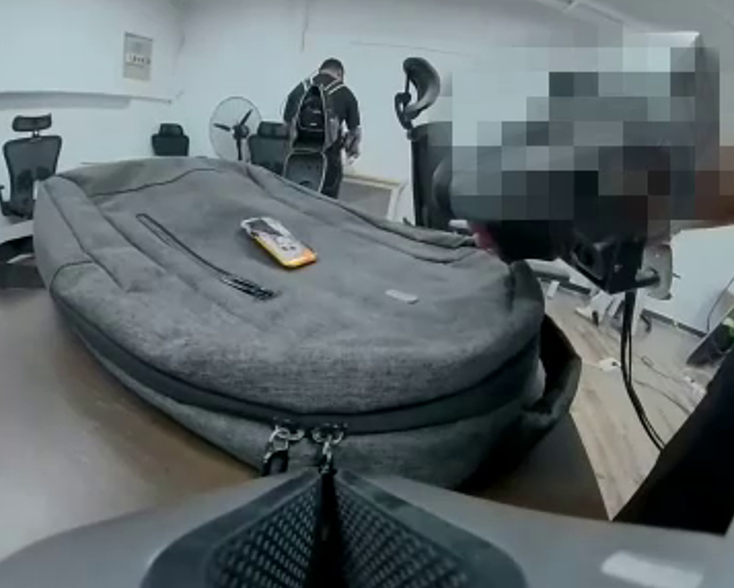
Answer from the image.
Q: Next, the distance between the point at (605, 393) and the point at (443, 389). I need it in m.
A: 2.03 m.
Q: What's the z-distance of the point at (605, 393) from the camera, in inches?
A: 60 in.
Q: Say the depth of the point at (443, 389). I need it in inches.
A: 4 in.
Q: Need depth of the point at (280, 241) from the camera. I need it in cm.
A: 26 cm.
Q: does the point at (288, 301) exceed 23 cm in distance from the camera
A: Nope.
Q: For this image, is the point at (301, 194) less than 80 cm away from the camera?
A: Yep.
